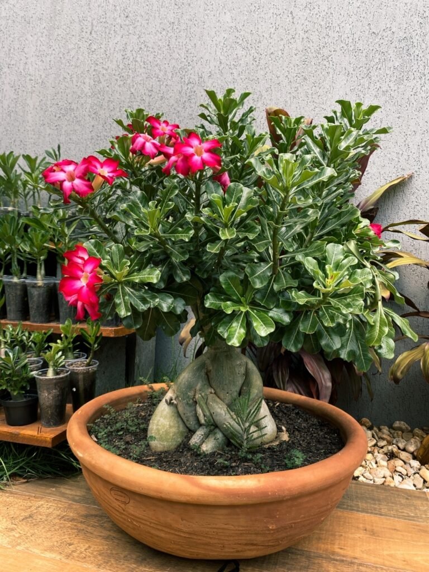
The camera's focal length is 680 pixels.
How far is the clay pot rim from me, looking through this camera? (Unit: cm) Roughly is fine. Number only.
92

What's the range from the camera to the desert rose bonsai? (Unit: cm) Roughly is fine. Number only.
105

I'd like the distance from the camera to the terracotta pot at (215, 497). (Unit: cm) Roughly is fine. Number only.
92

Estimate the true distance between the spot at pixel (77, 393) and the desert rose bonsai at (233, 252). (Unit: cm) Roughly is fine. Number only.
57

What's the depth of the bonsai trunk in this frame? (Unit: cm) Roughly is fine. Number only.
114

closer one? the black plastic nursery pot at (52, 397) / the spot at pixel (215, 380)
spot at pixel (215, 380)

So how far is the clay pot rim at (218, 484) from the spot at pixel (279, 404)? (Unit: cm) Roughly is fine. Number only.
40

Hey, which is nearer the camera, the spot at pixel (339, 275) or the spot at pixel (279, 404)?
spot at pixel (339, 275)

